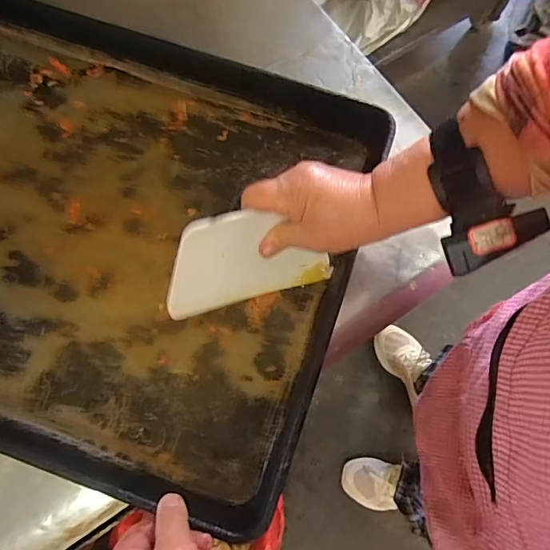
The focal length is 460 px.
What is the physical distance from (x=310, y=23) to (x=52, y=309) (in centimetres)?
42.4

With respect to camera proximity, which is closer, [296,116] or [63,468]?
[63,468]

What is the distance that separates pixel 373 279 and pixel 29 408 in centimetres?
33.1

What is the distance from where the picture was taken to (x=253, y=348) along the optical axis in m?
0.42

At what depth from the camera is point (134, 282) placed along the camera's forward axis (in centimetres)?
44.0

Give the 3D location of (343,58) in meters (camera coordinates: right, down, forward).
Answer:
(0.078, -0.248, 0.531)

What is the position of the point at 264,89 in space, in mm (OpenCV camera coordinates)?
(-11, -191, 477)

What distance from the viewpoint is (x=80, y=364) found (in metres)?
0.42

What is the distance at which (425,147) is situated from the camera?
322 millimetres

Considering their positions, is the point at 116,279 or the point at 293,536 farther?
the point at 293,536

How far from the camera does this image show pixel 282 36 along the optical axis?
1.751 ft

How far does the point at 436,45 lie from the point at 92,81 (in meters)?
1.29

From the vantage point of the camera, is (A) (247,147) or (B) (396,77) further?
(B) (396,77)

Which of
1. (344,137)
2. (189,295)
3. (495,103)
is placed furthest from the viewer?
(344,137)

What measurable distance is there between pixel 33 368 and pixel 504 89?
42.6 centimetres

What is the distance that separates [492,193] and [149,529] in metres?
0.34

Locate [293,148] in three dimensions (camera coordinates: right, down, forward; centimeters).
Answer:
(2.0, -13.3, 48.7)

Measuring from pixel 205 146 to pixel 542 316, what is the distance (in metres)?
0.35

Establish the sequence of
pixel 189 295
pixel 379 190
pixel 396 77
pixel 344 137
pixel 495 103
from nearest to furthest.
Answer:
pixel 495 103 < pixel 379 190 < pixel 189 295 < pixel 344 137 < pixel 396 77

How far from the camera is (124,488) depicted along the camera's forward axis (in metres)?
0.35

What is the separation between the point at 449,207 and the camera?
0.32 meters

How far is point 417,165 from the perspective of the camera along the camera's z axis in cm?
32.3

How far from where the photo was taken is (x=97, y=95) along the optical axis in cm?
50.1
